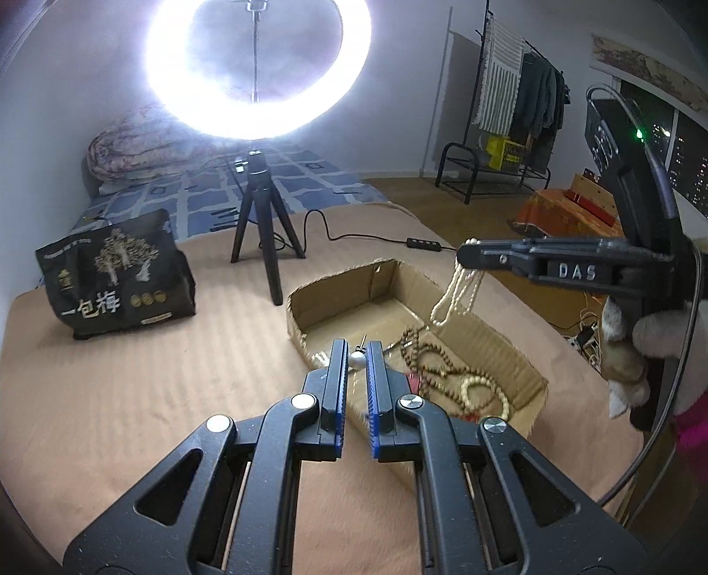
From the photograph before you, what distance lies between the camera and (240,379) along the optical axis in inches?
10.26

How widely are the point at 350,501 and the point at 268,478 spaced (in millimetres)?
199

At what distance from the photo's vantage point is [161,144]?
721 mm

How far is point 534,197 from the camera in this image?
4.334 ft

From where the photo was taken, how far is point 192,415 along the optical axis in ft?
0.704

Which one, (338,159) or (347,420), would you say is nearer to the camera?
(347,420)

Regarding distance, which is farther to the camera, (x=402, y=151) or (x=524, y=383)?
(x=402, y=151)

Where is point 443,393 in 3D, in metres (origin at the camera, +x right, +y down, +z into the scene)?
(0.095, 0.123, 0.267)

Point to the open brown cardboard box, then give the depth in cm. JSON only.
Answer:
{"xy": [496, 341], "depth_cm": 26.9}

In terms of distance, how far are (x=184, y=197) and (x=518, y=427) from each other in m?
0.878

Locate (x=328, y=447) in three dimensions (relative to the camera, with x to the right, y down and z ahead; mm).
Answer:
(-7, 45, 62)

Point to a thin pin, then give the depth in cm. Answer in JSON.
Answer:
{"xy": [357, 361], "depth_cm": 11.7}

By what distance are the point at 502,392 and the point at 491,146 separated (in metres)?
2.107

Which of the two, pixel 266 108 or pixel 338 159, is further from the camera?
pixel 338 159

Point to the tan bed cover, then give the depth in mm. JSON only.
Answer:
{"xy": [154, 381], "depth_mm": 232}

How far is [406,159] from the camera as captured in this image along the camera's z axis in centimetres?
194.7

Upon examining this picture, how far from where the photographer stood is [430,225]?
1400 millimetres

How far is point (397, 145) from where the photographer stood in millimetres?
1829

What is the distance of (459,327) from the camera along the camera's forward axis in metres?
0.305

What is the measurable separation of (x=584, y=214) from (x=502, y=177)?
1.353m
